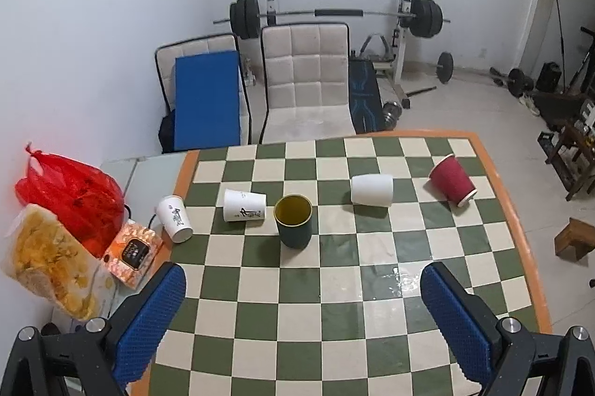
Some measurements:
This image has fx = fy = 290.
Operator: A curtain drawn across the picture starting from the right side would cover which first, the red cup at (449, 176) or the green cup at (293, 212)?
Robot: The red cup.
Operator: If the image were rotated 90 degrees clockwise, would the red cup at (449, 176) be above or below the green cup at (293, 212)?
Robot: Below.
